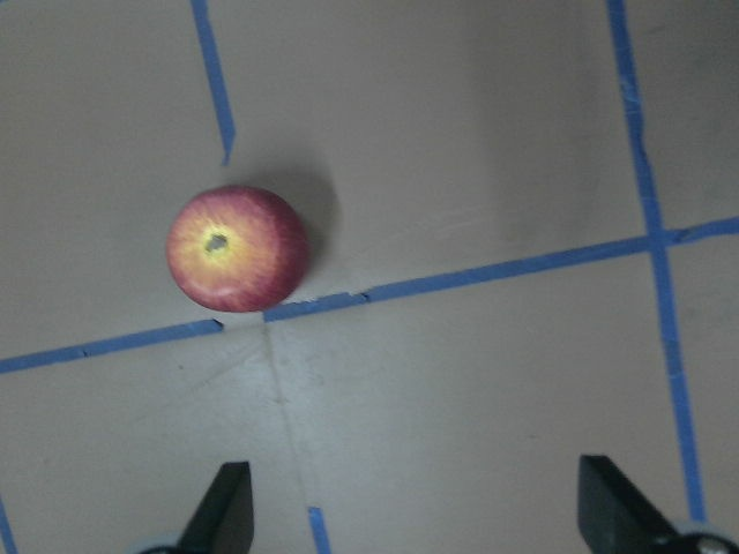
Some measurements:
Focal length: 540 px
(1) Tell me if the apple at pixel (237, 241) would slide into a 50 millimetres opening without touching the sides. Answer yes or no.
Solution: No.
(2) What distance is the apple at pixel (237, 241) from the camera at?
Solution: It's 28.9 centimetres away.
